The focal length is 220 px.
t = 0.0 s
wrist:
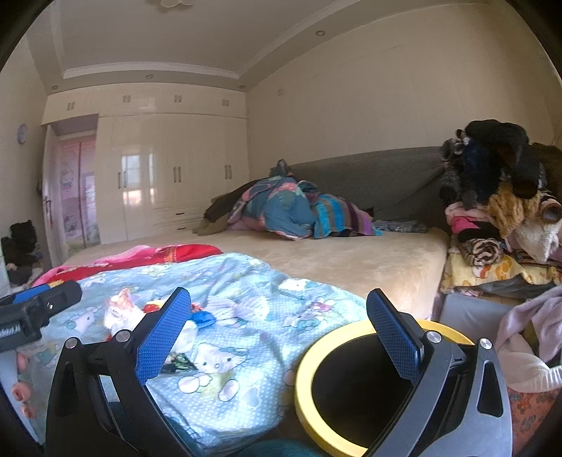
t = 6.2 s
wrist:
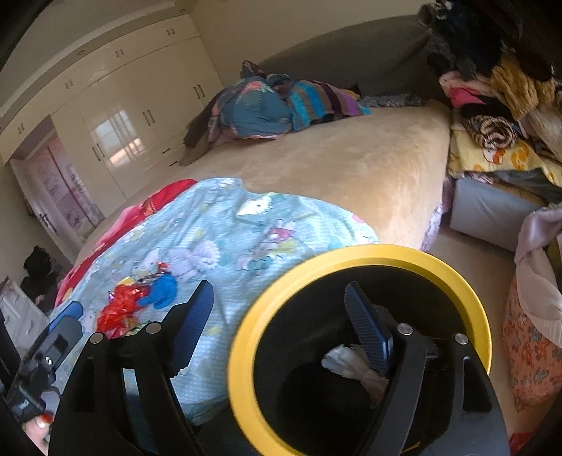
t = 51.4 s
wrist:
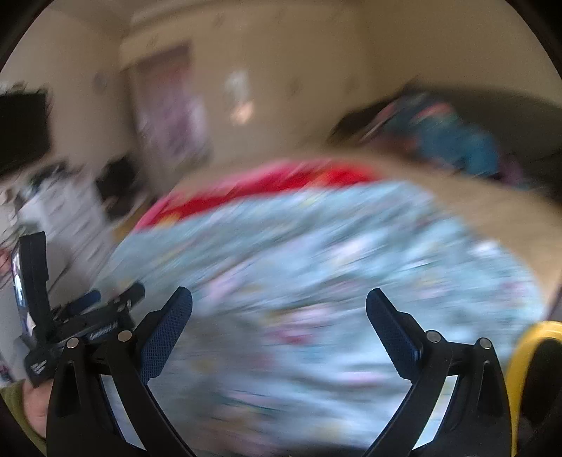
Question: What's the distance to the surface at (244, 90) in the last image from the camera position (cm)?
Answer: The camera is 223.0 centimeters from the surface at (244, 90) in the last image.

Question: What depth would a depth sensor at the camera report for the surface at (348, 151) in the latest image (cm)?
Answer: It's 135.0 centimeters away.

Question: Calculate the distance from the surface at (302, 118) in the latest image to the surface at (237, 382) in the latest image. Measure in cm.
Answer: ~285.1 centimeters

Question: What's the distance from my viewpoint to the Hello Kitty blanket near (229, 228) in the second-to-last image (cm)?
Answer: It's roughly 42.6 centimeters from the lens.

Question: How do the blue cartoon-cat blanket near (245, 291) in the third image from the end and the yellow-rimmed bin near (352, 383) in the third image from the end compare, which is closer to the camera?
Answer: The yellow-rimmed bin sits closer.

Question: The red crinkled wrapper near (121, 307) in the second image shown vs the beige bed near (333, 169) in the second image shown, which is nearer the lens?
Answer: The nearer one is the red crinkled wrapper.

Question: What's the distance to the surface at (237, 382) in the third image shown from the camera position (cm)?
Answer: Roughly 19.1 centimeters.

